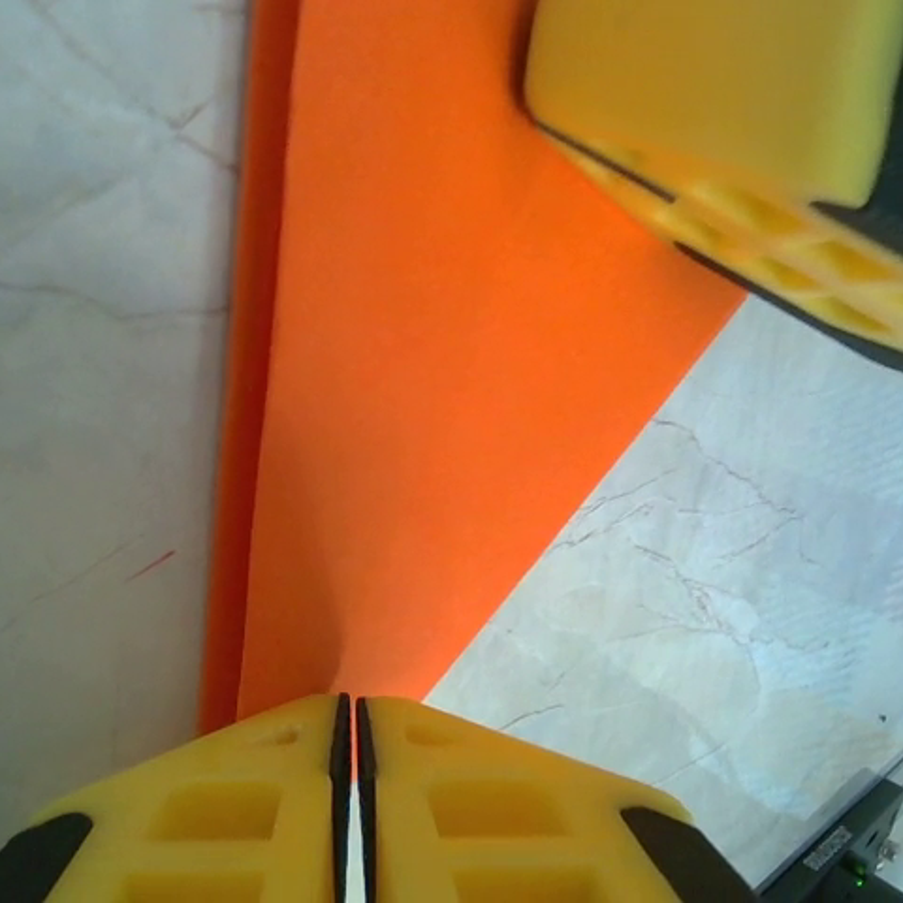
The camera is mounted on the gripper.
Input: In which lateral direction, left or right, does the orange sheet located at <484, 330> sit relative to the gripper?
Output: Going by the photo, right.
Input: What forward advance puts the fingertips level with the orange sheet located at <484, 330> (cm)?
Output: 2.8cm.
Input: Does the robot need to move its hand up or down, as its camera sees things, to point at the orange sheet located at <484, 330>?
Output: Up, in the image.
